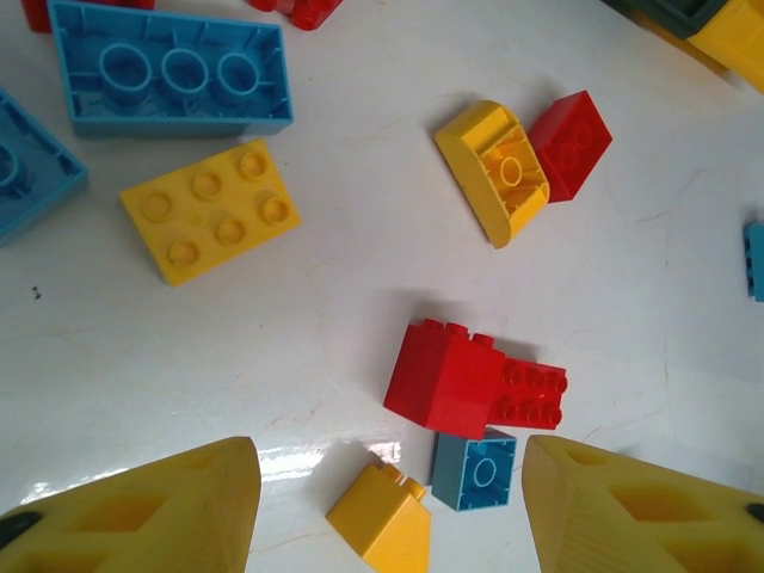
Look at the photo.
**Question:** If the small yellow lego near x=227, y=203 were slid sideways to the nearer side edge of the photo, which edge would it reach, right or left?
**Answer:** left

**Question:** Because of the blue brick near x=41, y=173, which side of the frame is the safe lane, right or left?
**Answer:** right

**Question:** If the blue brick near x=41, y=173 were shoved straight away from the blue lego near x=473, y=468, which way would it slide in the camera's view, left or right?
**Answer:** left

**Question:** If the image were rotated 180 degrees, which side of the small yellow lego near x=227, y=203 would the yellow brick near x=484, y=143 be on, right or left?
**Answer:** left

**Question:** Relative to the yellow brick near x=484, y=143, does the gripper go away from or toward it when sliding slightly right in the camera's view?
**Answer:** toward

